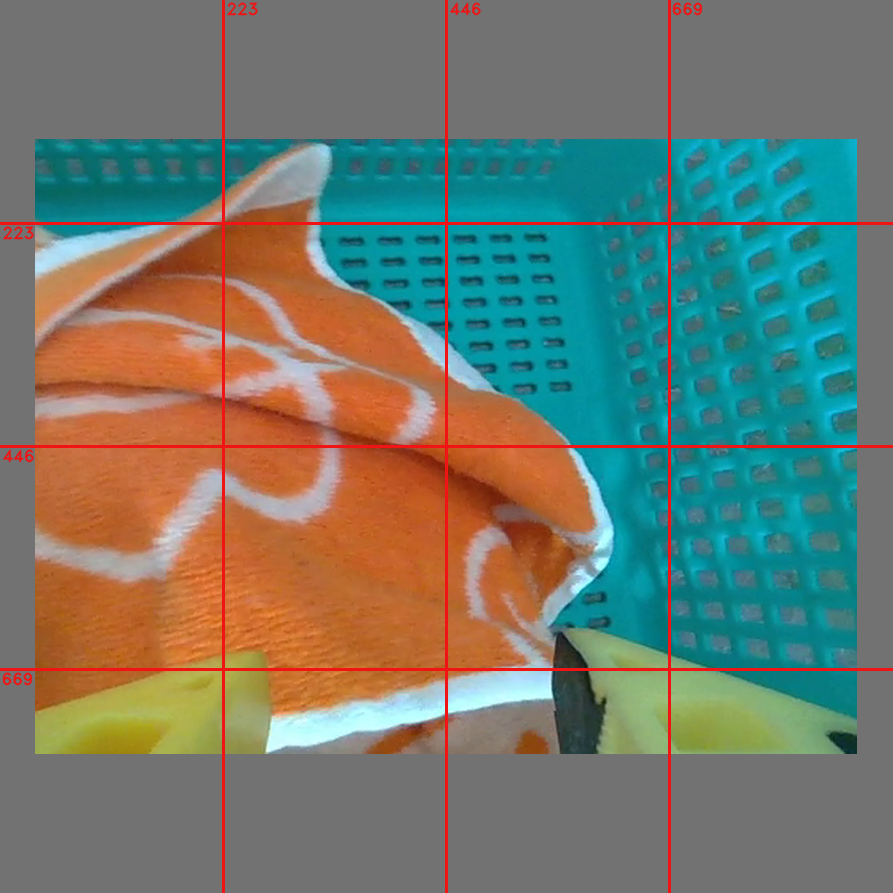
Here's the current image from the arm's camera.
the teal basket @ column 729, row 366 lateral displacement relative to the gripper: Right by 0.102 meters
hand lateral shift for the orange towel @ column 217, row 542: Left by 0.039 meters
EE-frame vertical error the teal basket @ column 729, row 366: Up by 0.004 meters
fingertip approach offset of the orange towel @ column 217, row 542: 0.036 meters
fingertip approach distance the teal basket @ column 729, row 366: 0.121 meters
